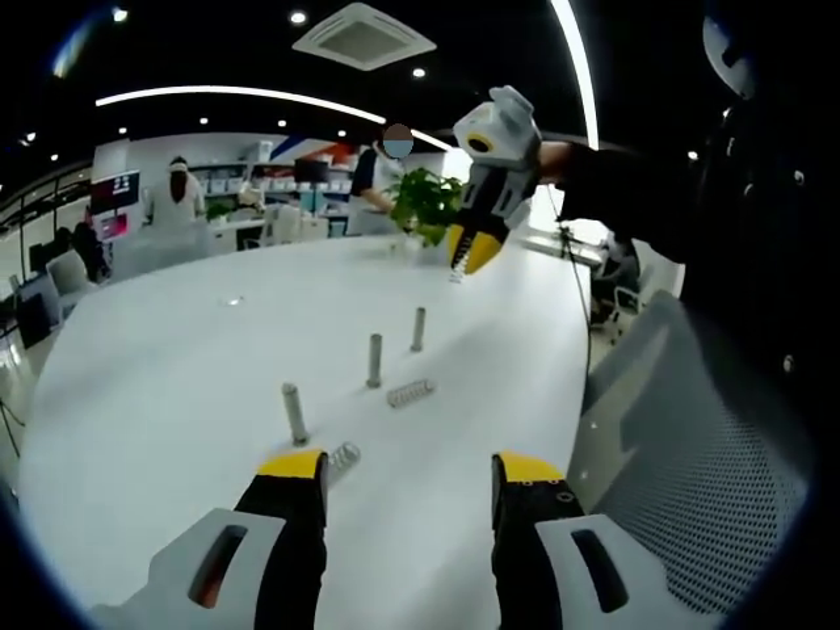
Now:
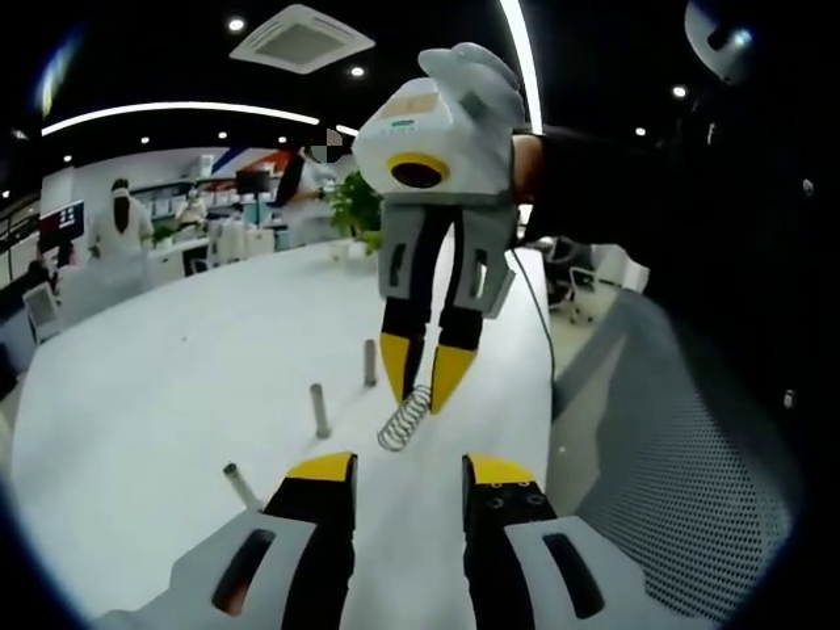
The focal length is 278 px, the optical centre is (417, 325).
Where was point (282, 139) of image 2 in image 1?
[342, 133]
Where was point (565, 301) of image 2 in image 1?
[608, 321]
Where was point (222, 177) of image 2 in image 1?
[280, 164]
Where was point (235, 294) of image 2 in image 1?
[292, 269]
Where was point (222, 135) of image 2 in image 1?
[281, 124]
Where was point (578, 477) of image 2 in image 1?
[599, 461]
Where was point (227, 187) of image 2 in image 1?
[285, 174]
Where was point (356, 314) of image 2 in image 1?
[408, 298]
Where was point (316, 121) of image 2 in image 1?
[379, 118]
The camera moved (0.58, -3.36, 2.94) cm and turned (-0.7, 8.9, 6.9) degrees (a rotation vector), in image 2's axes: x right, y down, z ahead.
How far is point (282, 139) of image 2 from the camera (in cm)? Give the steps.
Same point in image 1: (342, 133)
Lens distortion: too large to triangulate
Depth by eye ≈ 397.6 cm
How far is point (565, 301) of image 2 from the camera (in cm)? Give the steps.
Same point in image 1: (608, 321)
Lens distortion: too large to triangulate
Depth by eye ≈ 321.8 cm
